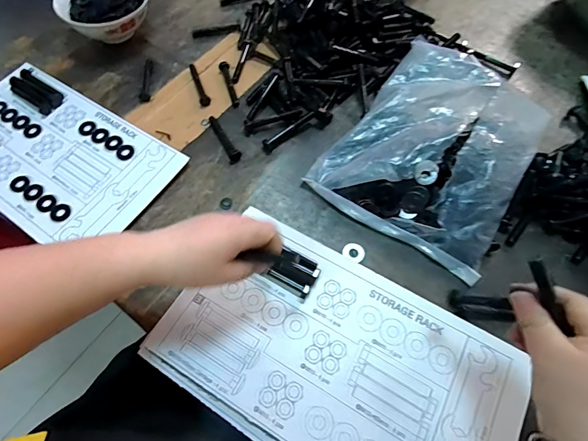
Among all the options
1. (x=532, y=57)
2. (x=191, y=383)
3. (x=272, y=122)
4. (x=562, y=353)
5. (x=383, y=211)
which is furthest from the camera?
(x=532, y=57)

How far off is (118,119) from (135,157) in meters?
0.078

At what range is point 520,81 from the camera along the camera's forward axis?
0.581 m

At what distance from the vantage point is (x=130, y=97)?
0.521m

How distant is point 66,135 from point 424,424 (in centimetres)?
54.8

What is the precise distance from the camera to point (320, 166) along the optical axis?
1.499 ft

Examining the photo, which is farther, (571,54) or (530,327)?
(571,54)

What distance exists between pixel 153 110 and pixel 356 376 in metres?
0.430

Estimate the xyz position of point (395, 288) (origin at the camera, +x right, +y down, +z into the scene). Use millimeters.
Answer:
(107, 73, 404)

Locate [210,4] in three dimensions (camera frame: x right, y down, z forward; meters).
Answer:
(-0.147, -0.377, 0.628)

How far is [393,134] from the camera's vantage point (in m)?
0.451

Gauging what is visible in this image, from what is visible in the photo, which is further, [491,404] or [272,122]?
[272,122]

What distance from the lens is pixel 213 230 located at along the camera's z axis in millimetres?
291

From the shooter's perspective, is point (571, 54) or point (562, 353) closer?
point (562, 353)

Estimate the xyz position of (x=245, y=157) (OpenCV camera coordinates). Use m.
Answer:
(-0.065, -0.083, 0.478)

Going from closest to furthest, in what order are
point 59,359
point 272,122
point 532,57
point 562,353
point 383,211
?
point 562,353 → point 383,211 → point 272,122 → point 532,57 → point 59,359

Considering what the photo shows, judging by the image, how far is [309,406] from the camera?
342 millimetres

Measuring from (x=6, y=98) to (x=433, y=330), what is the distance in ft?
2.135

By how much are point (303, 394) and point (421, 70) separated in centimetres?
41.3

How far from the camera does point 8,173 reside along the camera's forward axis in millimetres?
447

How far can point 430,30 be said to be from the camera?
587 millimetres

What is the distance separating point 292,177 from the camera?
0.471 metres

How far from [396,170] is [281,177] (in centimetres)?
13.8
